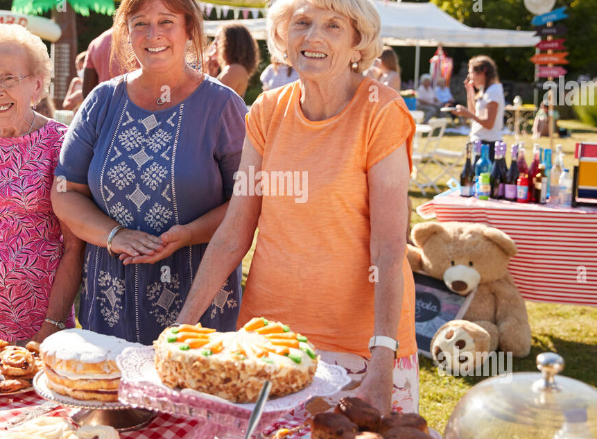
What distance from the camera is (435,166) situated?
553 inches

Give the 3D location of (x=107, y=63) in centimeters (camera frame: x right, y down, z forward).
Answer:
(-162, -132, 648)

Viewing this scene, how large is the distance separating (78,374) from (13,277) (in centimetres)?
110

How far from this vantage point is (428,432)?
68.3 inches

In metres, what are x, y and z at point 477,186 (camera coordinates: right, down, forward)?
(1.40, -0.26, 6.10)

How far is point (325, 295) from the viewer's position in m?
2.25

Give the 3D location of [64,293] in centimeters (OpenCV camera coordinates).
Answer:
(-87, 27, 282)

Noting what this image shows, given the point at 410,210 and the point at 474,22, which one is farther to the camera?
the point at 474,22

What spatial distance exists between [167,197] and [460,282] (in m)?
3.38

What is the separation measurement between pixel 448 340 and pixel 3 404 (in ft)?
12.4

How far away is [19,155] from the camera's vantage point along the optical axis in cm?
283

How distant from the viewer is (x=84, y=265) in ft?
9.29

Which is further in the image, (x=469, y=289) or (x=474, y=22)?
(x=474, y=22)

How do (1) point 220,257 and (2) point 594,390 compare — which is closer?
(2) point 594,390

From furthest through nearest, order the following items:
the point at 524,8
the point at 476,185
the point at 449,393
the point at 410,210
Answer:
the point at 524,8 → the point at 410,210 → the point at 476,185 → the point at 449,393

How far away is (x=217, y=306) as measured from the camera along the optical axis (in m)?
2.71

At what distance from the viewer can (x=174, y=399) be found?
1.64 meters

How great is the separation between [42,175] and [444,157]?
1158 cm

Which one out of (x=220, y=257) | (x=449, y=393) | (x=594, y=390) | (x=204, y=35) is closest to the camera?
(x=594, y=390)

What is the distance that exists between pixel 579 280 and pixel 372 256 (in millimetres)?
4026

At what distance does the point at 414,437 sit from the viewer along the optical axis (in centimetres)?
163

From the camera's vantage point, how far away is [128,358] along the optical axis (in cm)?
186

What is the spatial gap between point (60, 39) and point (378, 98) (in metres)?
13.9
